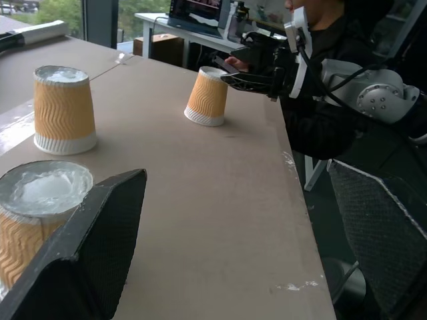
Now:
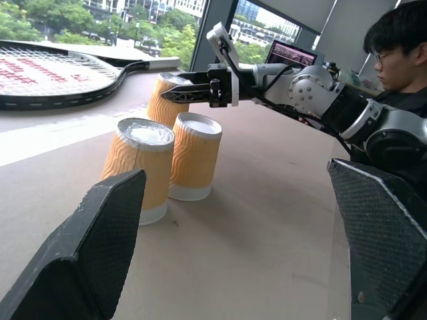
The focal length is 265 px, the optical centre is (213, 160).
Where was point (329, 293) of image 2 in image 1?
[313, 292]
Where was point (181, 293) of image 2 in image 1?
out of view
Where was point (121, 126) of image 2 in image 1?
[2, 191]
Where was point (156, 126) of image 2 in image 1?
[61, 167]
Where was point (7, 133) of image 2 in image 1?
out of view
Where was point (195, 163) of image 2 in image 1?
hidden
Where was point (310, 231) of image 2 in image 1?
[275, 221]
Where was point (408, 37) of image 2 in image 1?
out of view
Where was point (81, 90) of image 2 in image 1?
out of view
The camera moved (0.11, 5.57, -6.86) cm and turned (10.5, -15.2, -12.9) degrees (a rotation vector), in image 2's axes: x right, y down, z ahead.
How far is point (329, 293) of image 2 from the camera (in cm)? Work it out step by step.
Same point in image 1: (313, 292)
Lens distortion: small
Without the rotation = (313, 292) rotated by (-10.5, 15.2, 12.9) degrees = (376, 422)
Parallax in y = 422 - 293 = 129 px
Pixels from centre = 422 - 160 = 262 px
Depth = (focal length * move down - pixels from centre * move ahead) / parallax = (265 * 5.57 - 262 * (-6.86)) / 129 = (1476.05 - (-1797.32)) / 129 = 3273.37 / 129 = 25.4 cm
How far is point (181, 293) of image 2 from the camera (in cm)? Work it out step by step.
Same point in image 1: out of view, so can't triangulate
Depth by eye: about 20.6 cm
